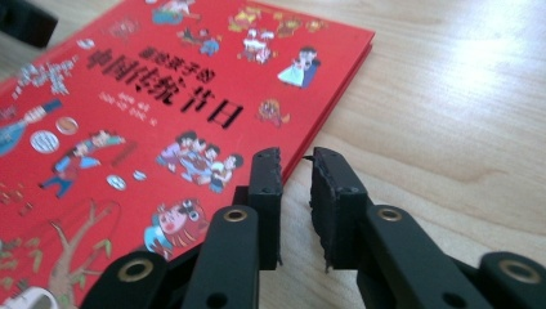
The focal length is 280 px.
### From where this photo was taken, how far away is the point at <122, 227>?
9.3 cm

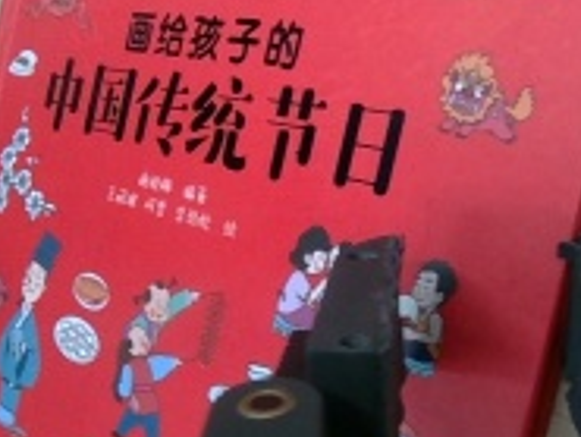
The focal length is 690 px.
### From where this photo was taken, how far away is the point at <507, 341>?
9.3 cm

